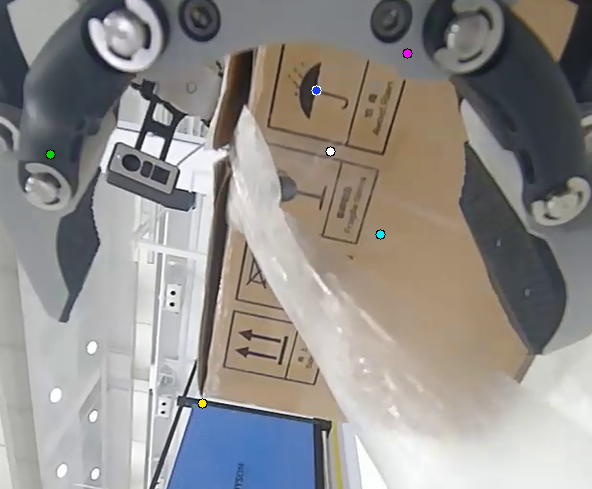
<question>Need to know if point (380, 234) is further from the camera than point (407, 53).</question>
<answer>yes</answer>
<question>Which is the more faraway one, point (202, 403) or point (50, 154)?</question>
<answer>point (202, 403)</answer>
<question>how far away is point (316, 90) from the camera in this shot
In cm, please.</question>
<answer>19.4 centimetres</answer>
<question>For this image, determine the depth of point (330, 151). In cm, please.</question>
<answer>20.2 centimetres</answer>
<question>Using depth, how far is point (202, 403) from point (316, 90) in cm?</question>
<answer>333.0 centimetres</answer>
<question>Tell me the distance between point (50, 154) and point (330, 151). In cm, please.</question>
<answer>13.7 centimetres</answer>
